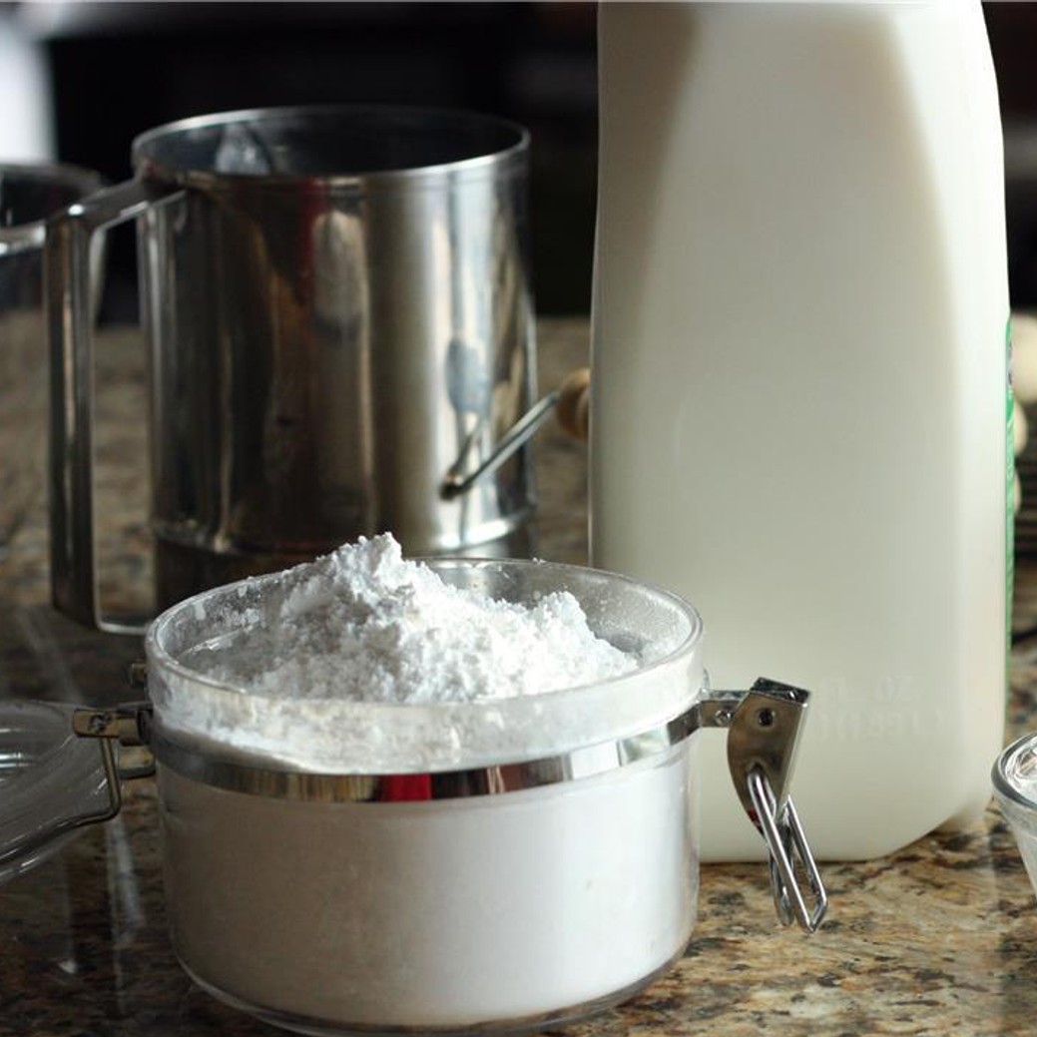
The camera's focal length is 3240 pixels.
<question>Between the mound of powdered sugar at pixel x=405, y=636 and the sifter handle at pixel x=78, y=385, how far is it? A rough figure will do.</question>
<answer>251 mm</answer>
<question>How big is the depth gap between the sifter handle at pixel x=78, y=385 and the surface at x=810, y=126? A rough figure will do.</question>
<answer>159 mm</answer>
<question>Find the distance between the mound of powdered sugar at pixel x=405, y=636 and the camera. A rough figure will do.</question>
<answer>679 mm</answer>
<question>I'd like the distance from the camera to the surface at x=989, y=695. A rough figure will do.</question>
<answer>793 mm</answer>
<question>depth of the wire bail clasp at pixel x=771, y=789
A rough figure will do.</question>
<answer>716 mm</answer>
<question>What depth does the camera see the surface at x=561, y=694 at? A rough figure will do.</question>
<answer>666 mm</answer>
